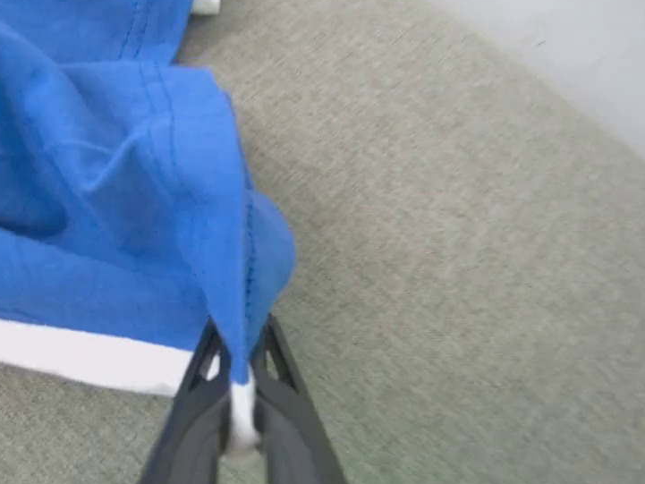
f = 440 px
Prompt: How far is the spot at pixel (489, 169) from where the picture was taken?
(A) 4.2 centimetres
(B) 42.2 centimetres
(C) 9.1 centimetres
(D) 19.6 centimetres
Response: (D)

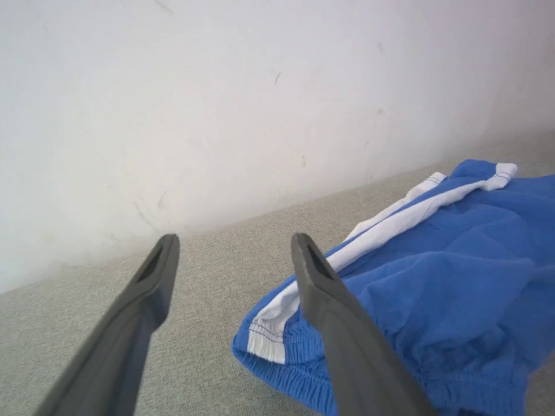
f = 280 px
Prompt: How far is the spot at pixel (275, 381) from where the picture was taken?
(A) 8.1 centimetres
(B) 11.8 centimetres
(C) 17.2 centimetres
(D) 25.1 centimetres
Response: (C)

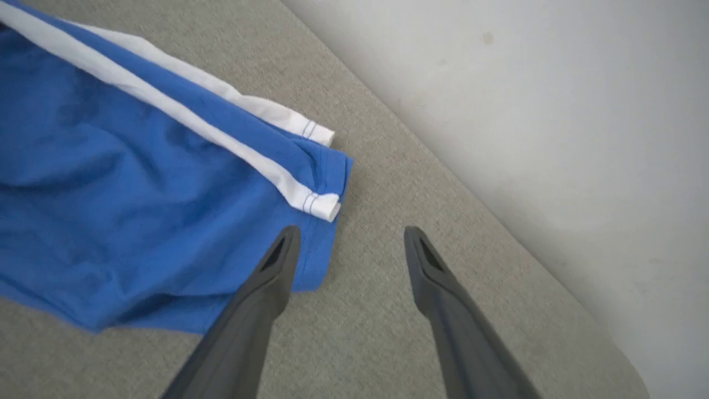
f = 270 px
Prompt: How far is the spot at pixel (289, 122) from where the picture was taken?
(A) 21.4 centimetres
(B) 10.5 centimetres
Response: (A)

